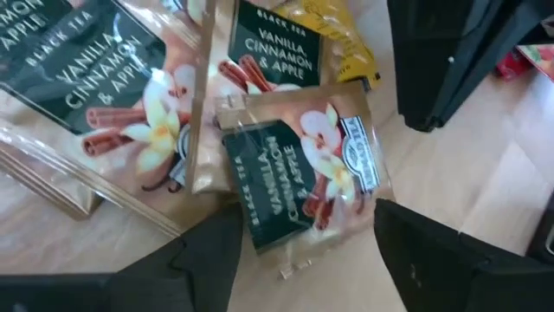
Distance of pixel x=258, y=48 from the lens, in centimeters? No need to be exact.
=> 11 cm from the camera.
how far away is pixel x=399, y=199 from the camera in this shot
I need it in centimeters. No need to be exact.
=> 13 cm or so.
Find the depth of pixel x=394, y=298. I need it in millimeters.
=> About 121 mm.
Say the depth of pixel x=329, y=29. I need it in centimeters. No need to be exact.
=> About 13 cm.
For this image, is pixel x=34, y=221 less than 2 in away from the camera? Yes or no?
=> No.
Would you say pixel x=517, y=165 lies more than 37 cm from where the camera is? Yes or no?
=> No.
